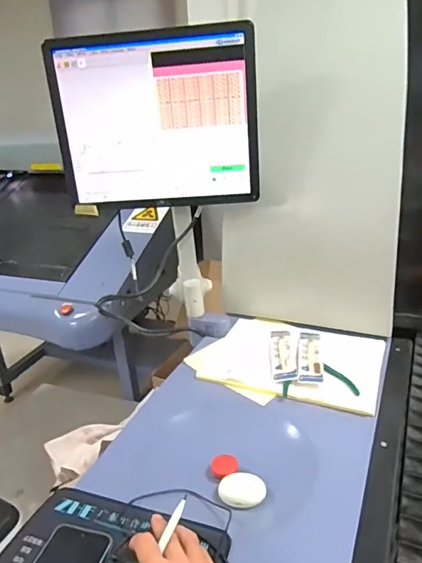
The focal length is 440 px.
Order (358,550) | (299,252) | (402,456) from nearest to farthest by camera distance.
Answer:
(358,550) < (402,456) < (299,252)

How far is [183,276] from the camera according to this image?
970 millimetres

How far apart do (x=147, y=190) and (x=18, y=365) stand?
177.3cm

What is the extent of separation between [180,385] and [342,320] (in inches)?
14.85

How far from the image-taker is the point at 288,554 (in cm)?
49.9

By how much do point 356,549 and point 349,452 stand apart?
0.142 m

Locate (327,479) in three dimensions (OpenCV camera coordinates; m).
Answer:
(0.154, 0.262, 0.582)

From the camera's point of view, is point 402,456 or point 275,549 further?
point 402,456

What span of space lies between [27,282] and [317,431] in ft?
3.691

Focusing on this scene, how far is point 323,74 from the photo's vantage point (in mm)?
895

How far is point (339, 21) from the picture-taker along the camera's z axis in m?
0.959

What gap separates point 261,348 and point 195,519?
1.288 ft

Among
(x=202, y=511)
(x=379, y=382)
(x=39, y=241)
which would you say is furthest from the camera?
(x=39, y=241)

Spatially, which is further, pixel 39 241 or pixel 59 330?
pixel 39 241

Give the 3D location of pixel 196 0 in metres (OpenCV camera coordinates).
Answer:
(-0.055, -1.057, 1.653)

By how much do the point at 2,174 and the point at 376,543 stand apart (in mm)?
2212

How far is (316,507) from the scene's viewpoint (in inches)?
21.74

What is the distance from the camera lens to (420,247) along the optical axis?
1.627 meters

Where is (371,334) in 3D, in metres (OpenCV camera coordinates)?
(0.327, 0.108, 0.898)

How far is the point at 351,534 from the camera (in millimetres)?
516

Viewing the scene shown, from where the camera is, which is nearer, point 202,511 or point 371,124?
point 202,511

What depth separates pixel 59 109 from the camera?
805 millimetres

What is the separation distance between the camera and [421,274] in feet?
5.382
